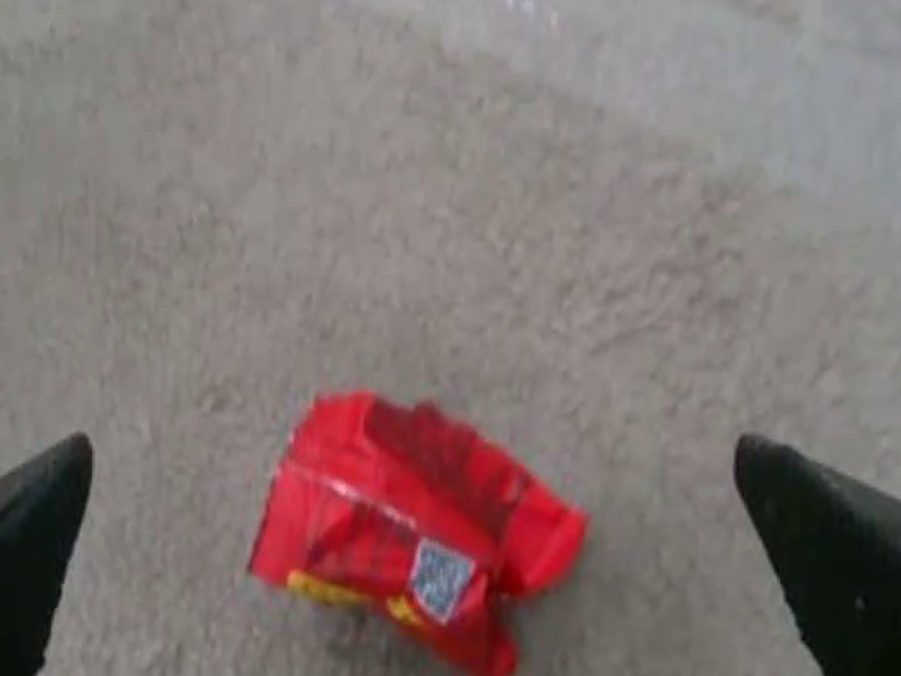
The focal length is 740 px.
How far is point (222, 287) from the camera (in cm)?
23.0
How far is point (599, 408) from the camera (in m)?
0.209
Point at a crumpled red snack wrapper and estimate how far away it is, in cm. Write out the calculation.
Location: (406, 534)
Endpoints: (279, 461), (548, 586)
Span in the image = √((548 - 279)² + (586 - 461)²) = 297 px
Actual span ≈ 7.1 cm
Depth = focal length · actual span / span in the image = 740 · 7.1 / 297 = 17.7 cm
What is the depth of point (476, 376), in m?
0.215
